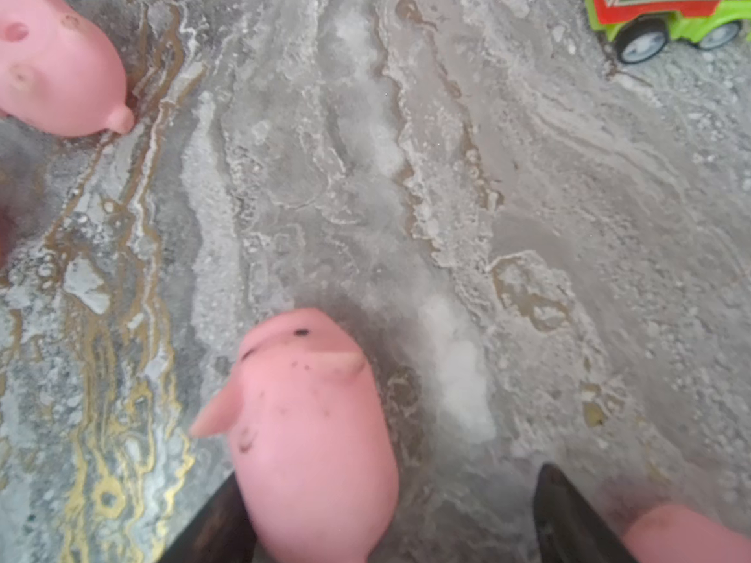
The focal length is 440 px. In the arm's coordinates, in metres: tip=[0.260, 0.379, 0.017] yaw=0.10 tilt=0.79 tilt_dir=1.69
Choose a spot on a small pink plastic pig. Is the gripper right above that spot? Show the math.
Small pink plastic pig: pixel (296, 412)
Spot straight below the gripper: (392, 494)
Offset right in the picture ~ -0.018 m
Offset up in the picture ~ 0.016 m
Picture right, in the arm's axes = (cos(yaw), sin(yaw)) = (cos(0.10), sin(0.10)) = (0.995, 0.100)
Picture up, in the arm's axes = (-sin(yaw), cos(yaw)) = (-0.100, 0.995)
Move = offset right * picture right + offset up * picture up = -0.018 * (0.995, 0.100) + 0.016 * (-0.100, 0.995) = (-0.020, 0.014) m
Target = tip + move = (0.260, 0.379) + (-0.020, 0.014) = (0.240, 0.393) m
Length of the move = sqrt((-0.020)**2 + 0.014**2) = 0.024 m
Lined up (within 0.02 m)? 0.024 >= 0.02, so no
